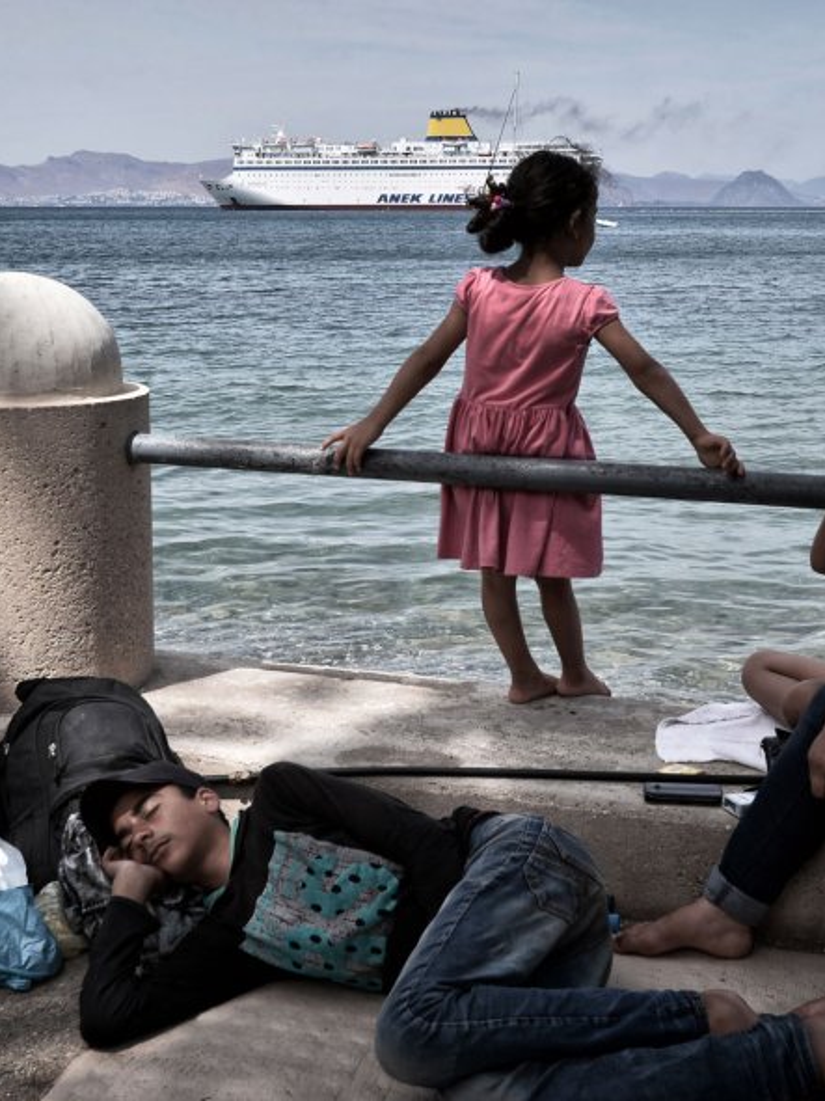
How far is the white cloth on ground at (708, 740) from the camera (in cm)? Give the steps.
Endpoints: (656, 725), (774, 736)
Physical size: about 30.1 cm
Size in the image = sqrt((774 - 656)^2 + (736 - 725)^2) = 119 px
Focal length: about 1470 px
Depth = focal length * physical size / size in the image = 1470 * 30.1 / 119 = 371.8 cm
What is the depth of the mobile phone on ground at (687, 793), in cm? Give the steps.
Endpoints: (641, 791), (723, 796)
Physical size: about 19.1 cm
Size in the image = sqrt((723 - 641)^2 + (796 - 791)^2) = 82 px
Depth = focal length * physical size / size in the image = 1470 * 19.1 / 82 = 342.4 cm
